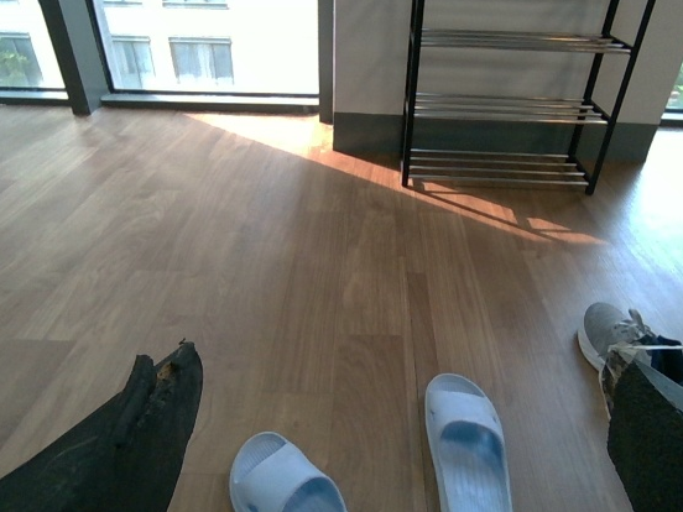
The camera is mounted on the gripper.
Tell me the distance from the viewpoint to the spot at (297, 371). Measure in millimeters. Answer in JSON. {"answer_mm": 755}
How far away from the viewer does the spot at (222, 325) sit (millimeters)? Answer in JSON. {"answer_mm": 838}
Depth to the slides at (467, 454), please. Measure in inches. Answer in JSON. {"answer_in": 24.5}
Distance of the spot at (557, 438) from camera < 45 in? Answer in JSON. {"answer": true}
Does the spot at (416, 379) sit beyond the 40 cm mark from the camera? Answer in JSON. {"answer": true}
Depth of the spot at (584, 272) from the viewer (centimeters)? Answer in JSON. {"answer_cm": 96.0}
